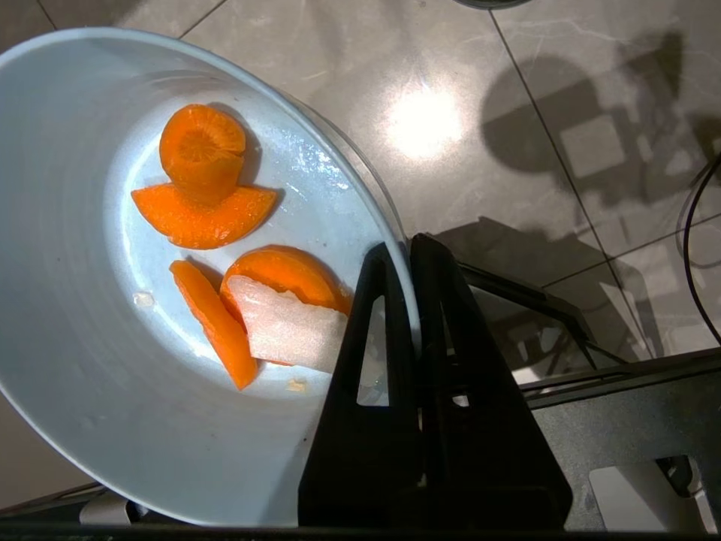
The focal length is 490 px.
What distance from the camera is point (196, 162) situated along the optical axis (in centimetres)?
11.5

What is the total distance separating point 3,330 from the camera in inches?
4.65

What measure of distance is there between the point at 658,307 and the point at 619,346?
3.21 inches

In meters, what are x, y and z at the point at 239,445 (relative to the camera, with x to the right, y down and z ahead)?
(-0.034, 0.050, 0.138)

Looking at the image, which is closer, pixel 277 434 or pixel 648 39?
pixel 277 434

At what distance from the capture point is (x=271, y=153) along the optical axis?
0.119m

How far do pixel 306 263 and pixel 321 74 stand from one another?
66.5cm

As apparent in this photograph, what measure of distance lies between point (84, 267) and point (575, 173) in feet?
2.186

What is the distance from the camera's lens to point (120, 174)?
13.2 centimetres

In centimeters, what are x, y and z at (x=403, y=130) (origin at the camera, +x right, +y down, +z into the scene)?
(6.4, -20.7, 71.5)

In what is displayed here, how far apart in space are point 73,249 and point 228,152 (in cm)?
5.4

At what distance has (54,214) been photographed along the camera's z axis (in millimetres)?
126

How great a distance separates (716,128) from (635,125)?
9.7 cm

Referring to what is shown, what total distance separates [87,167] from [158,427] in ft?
0.238

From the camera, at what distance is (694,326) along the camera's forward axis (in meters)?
0.708

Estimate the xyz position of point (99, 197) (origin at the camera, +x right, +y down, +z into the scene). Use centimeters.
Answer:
(-7.1, -2.0, 13.3)

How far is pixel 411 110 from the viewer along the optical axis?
70.3cm

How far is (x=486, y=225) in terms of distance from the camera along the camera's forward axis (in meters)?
0.723

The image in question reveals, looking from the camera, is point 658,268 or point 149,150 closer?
point 149,150

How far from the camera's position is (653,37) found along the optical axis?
0.596 m
